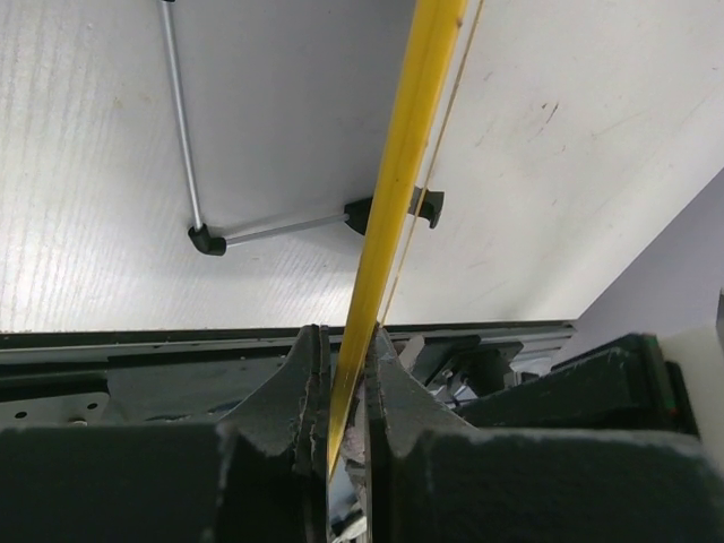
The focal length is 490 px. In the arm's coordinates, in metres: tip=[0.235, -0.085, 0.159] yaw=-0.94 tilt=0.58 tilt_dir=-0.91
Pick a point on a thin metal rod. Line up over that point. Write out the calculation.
Thin metal rod: at (184, 146)
Spot straight below the gripper: (189, 124)
Error right in the image ≈ -0.005 m
Error up in the image ≈ -0.010 m
Image right, in the arm's axes = (cos(yaw), sin(yaw)) = (cos(-0.94), sin(-0.94)) = (0.590, -0.808)
Image up, in the arm's axes = (-sin(yaw), cos(yaw)) = (0.808, 0.590)
Move = error right × image right + error up × image up = -0.005 × (0.590, -0.808) + (-0.010) × (0.808, 0.590) = (-0.011, -0.002) m
Target = tip + move = (0.235, -0.085) + (-0.011, -0.002) = (0.224, -0.087) m
Length of the move = √((-0.011)² + (-0.002)²) = 0.011 m
Already lined up (within 0.02 m)? 0.011 < 0.02, so yes
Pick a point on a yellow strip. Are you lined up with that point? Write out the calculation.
Yellow strip: at (394, 189)
Spot straight below the gripper: (189, 124)
Error right in the image ≈ -0.003 m
Error up in the image ≈ 0.071 m (as if seen from straight overhead; perspective puts the point's pixel below the landing spot)
Image right, in the arm's axes = (cos(yaw), sin(yaw)) = (cos(-0.94), sin(-0.94)) = (0.590, -0.808)
Image up, in the arm's axes = (-sin(yaw), cos(yaw)) = (0.808, 0.590)
Move = error right × image right + error up × image up = -0.003 × (0.590, -0.808) + 0.071 × (0.808, 0.590) = (0.056, 0.044) m
Target = tip + move = (0.235, -0.085) + (0.056, 0.044) = (0.291, -0.041) m
Length of the move = √(0.056² + 0.044²) = 0.071 m
Lined up (within 0.02 m)? 0.071 ≥ 0.02, so no
